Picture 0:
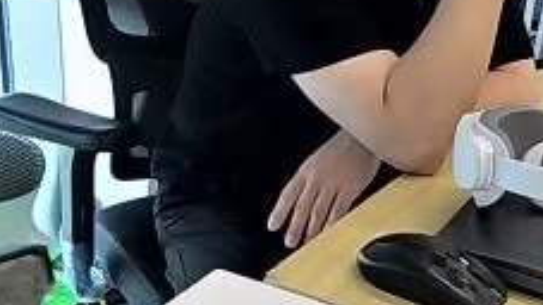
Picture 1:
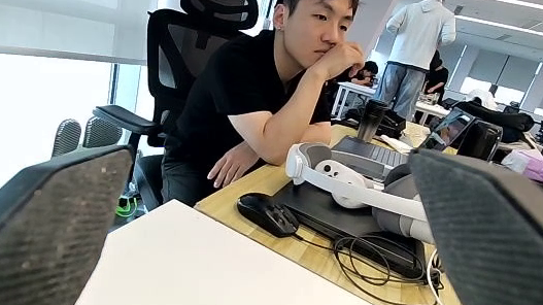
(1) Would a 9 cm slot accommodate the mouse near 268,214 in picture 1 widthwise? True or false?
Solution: True
